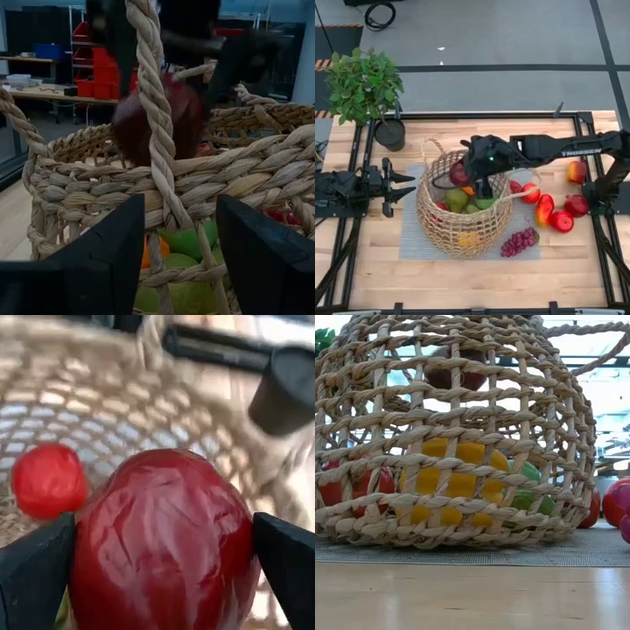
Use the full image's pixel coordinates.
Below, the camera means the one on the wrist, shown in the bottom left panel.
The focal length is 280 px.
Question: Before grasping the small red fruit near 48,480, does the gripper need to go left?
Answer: Yes.

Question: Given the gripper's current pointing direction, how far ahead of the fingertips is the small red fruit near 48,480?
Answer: 14.6 centimeters.

